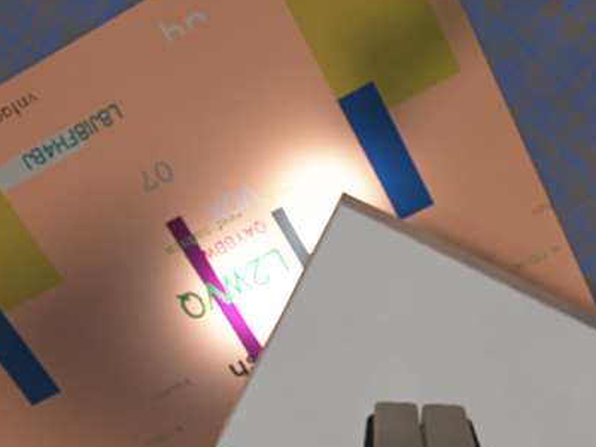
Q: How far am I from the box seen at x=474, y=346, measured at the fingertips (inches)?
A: 5.7 in
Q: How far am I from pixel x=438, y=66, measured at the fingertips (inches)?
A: 6.6 in
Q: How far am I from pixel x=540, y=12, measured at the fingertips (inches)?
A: 7.3 in
